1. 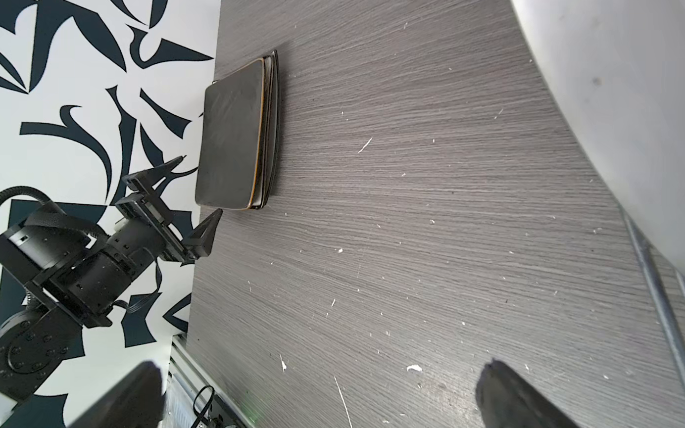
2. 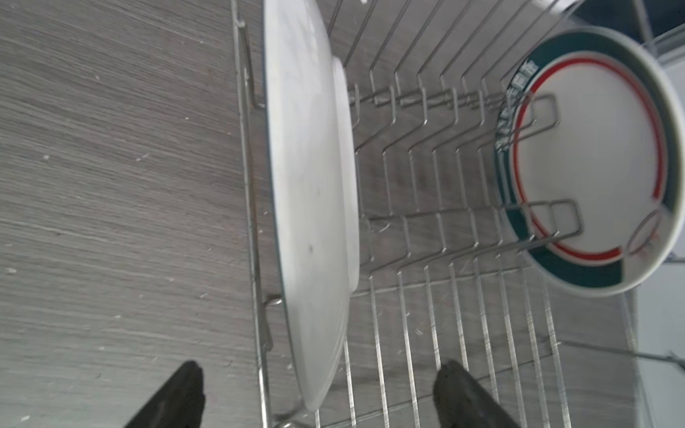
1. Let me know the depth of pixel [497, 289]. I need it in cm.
33.5 cm.
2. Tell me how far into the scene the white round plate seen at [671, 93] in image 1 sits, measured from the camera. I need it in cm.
8.7 cm.
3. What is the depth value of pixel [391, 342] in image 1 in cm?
34.1 cm.
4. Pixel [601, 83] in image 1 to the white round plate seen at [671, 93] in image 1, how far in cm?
1.7 cm.
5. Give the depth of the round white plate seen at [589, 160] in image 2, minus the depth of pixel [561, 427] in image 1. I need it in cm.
17.9 cm.
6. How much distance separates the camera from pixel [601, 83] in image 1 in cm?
8.6 cm.
